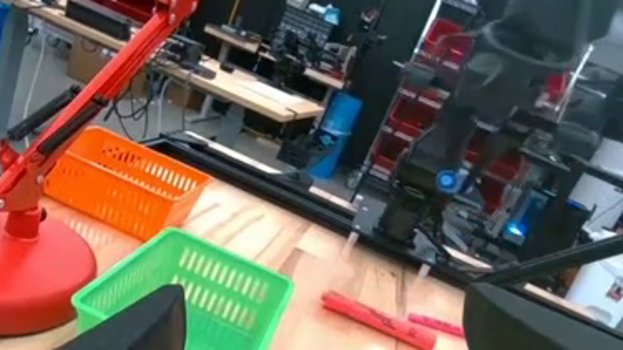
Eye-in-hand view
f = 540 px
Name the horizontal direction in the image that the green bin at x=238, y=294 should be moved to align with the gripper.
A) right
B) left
A
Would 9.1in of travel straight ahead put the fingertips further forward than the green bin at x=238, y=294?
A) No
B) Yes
A
